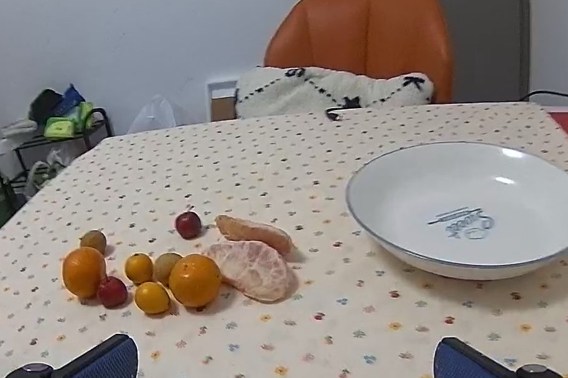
How wide is the orange seen at [195, 276], for grasping purposes? A rough figure will do.
Answer:
Approximately 4 centimeters.
Find the distance between the white bowl and the camera. A rough figure will do.
Answer:
Approximately 39 centimeters.
Compute the depth of the orange seen at [195, 276] in camera coordinates. A rough figure will do.
Answer:
Approximately 33 centimeters.
